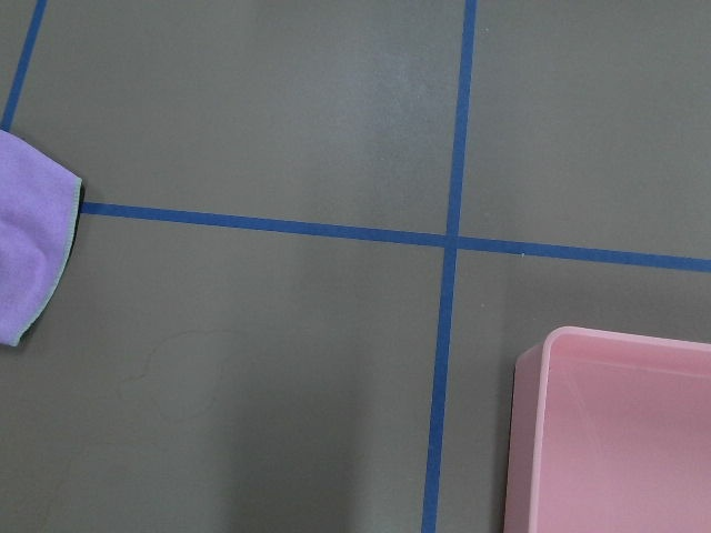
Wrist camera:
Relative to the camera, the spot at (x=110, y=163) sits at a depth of 0.45 m.
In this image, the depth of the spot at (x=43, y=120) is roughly 0.46 m.
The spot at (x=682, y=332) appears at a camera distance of 0.39 m.
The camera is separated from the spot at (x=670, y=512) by 0.37 m.
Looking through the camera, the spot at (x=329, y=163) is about 0.44 m away.
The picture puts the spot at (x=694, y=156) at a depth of 0.42 m.
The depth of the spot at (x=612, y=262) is 0.41 m.
